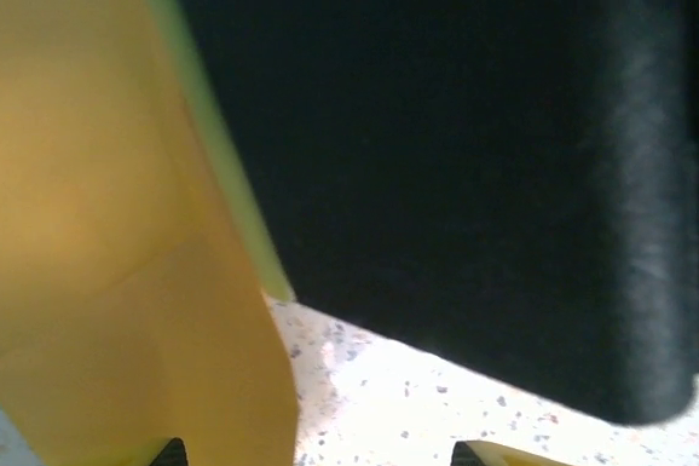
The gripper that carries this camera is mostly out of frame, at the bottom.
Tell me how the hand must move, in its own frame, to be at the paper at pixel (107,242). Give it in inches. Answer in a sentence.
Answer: In gripper coordinates, the offset from the fingertips to the paper at pixel (107,242) is 1.9 inches to the left, 1.3 inches up and 1.2 inches forward.
